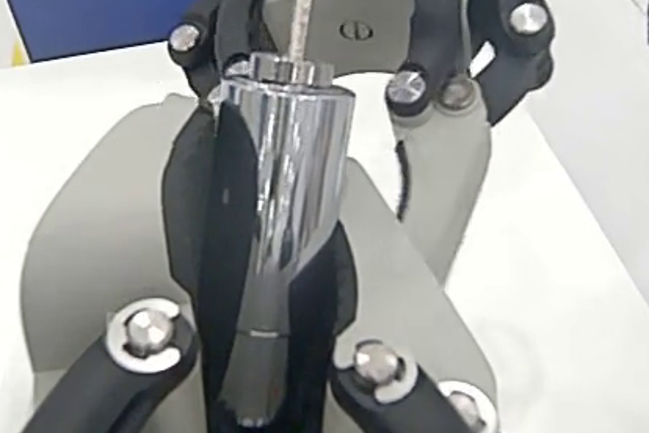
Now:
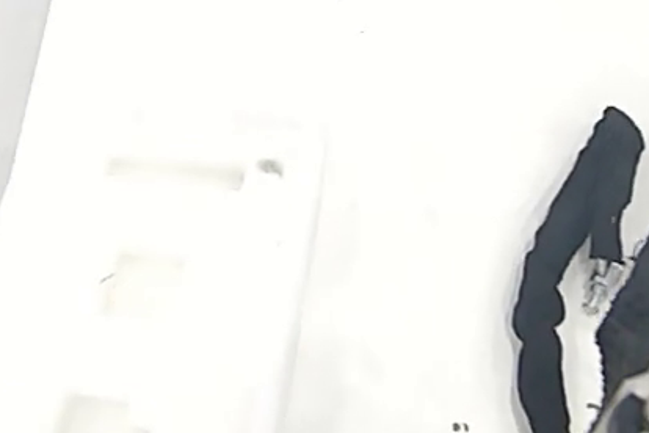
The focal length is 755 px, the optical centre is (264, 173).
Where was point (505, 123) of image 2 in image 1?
hidden
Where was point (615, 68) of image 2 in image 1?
hidden
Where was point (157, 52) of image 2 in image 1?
out of view
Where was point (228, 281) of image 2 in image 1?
out of view
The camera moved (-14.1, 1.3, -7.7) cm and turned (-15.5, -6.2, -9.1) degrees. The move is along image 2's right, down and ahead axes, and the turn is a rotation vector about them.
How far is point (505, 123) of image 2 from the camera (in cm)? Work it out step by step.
Same point in image 1: hidden, so can't triangulate
Depth ~ 54.0 cm
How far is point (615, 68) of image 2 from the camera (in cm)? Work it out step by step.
Same point in image 1: hidden, so can't triangulate
Depth ~ 55.8 cm
